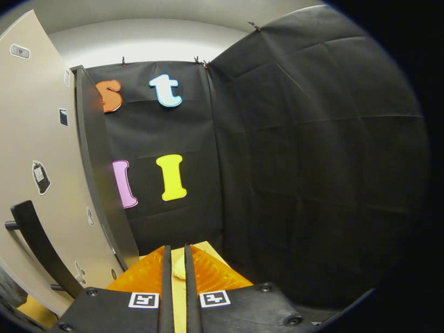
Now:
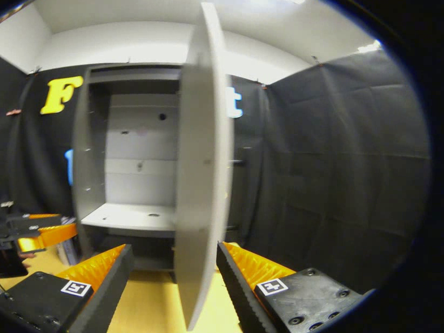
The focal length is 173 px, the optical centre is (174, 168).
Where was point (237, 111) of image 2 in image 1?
[176, 98]
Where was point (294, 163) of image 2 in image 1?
[252, 142]
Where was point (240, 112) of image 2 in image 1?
[179, 99]
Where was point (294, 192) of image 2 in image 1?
[259, 176]
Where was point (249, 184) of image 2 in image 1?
[208, 174]
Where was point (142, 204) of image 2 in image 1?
hidden
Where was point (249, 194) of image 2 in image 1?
[210, 185]
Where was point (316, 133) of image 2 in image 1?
[270, 103]
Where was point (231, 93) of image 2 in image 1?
[167, 81]
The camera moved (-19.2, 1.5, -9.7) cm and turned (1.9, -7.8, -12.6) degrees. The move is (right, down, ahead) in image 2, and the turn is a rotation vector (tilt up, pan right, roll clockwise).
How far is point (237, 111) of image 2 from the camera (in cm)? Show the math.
Match in image 1: (176, 98)
Lens distortion: too large to triangulate
Depth by eye ≈ 110.0 cm
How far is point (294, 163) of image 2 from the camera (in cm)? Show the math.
Match in image 1: (252, 142)
Lens distortion: too large to triangulate
Depth by eye ≈ 86.8 cm
